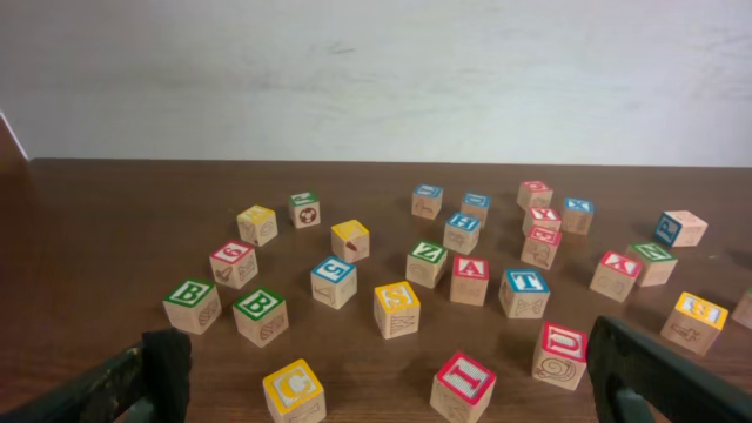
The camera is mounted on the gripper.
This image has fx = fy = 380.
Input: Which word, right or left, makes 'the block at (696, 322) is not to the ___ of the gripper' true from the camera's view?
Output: left
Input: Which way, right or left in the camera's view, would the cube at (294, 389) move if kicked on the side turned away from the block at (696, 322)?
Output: right
